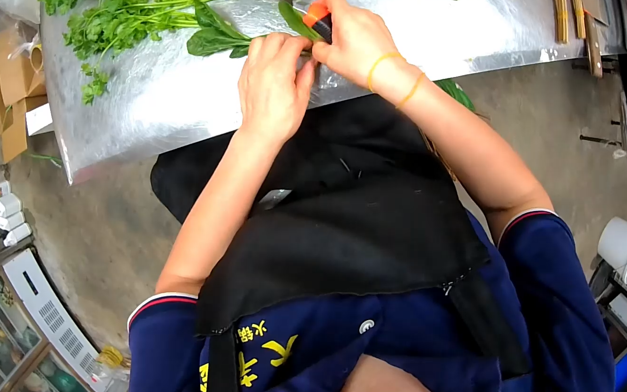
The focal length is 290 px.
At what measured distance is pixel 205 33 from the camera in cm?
30.3

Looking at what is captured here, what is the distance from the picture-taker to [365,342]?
15.5 cm

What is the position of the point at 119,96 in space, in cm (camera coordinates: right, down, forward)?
(-29.1, -14.2, 34.4)

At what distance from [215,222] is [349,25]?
23.8 cm

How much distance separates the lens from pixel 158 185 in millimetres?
573

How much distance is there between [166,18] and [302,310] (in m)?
0.365

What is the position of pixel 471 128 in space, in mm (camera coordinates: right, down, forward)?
(157, -62, 251)

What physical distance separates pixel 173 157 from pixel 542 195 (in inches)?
25.49

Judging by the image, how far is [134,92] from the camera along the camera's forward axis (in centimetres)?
34.3

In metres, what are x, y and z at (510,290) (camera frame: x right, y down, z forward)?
(0.138, 0.070, 0.162)

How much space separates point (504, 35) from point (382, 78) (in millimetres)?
253

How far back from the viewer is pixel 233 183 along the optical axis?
0.291 m

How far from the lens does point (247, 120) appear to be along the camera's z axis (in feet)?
0.967

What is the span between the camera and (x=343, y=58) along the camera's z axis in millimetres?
257

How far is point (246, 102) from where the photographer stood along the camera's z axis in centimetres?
29.2

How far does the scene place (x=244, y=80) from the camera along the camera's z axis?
11.35 inches
